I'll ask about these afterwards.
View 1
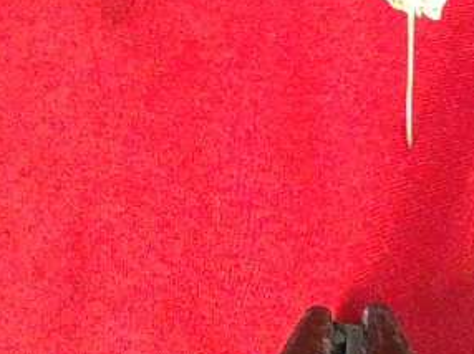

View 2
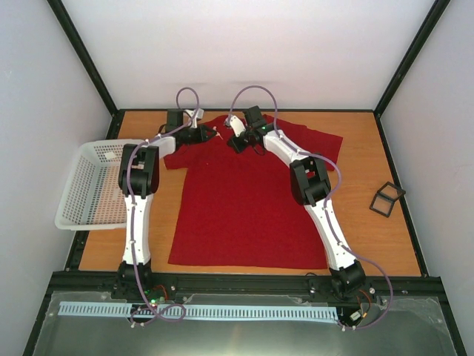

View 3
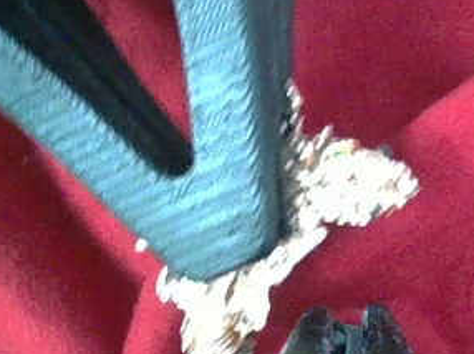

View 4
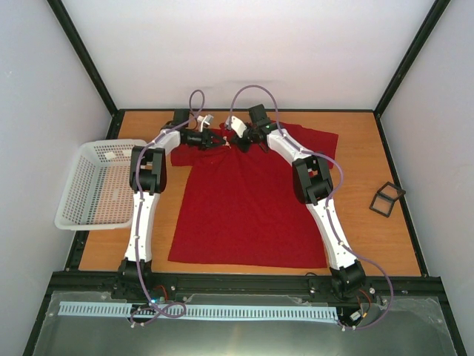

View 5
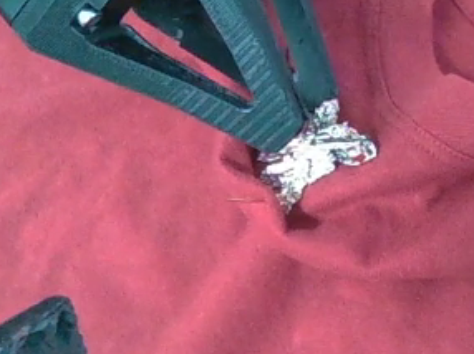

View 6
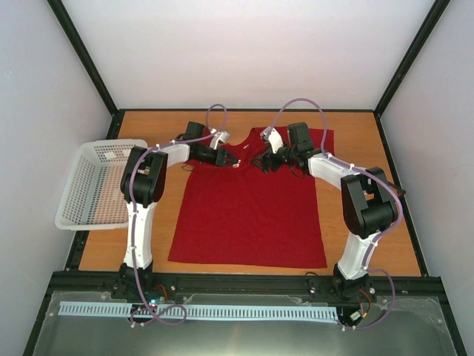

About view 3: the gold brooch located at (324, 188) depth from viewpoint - 9 cm.
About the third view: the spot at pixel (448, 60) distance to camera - 13 cm.
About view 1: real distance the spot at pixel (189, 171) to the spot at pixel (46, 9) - 6 cm.
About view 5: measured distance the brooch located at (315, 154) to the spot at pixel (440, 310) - 6 cm.
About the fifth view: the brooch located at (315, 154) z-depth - 20 cm.
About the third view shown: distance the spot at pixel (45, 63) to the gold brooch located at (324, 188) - 4 cm.
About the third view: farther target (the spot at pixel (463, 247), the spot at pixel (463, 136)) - The spot at pixel (463, 247).
